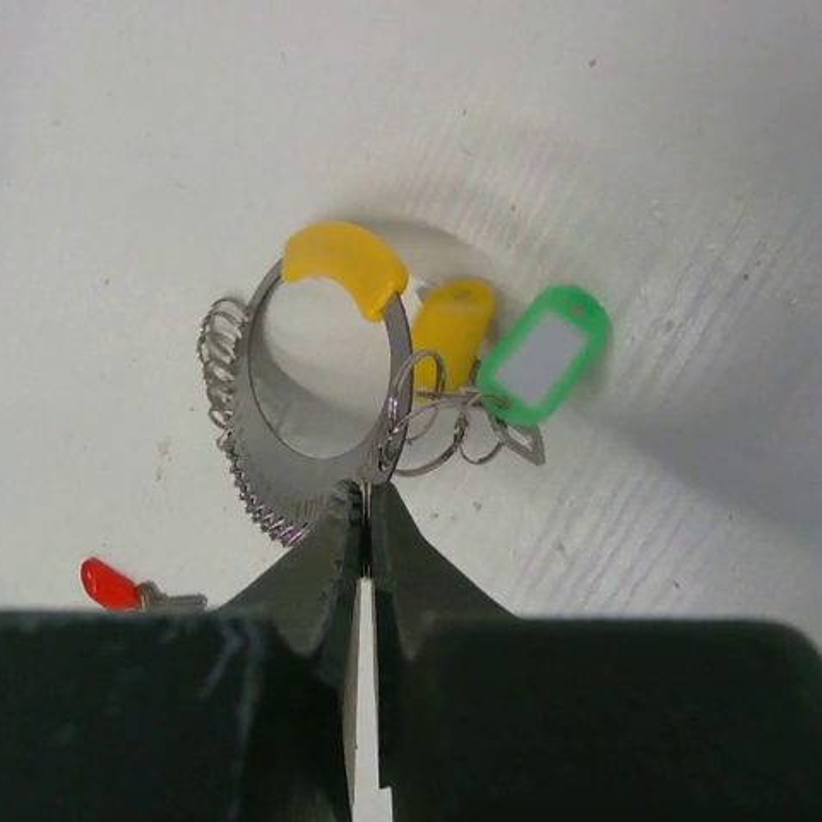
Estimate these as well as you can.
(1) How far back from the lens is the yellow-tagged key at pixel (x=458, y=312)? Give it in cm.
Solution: About 19.3 cm
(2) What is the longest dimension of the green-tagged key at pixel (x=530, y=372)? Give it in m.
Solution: About 0.042 m
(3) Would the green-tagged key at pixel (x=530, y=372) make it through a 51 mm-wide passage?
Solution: Yes
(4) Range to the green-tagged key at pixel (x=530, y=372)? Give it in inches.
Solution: About 7.3 in
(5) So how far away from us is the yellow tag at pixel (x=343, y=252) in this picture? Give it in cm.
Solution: About 20.3 cm
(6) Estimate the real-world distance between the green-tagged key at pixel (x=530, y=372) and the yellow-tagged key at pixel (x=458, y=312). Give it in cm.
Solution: About 2.7 cm
